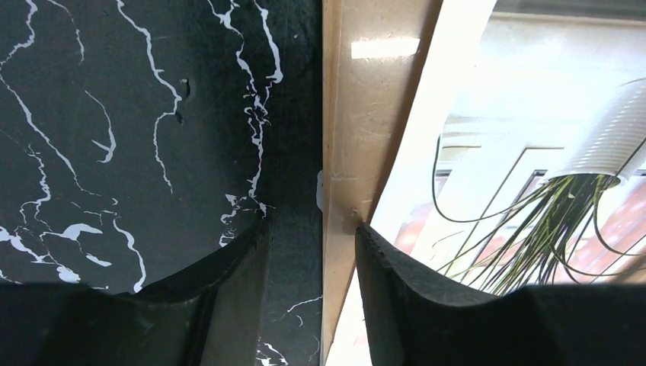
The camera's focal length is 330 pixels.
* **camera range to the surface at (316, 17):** 9.4 cm.
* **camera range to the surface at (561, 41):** 10.5 cm.
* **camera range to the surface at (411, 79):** 10.8 cm.
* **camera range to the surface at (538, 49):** 10.6 cm.
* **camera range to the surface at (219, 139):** 11.7 cm.
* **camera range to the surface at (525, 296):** 3.3 cm.
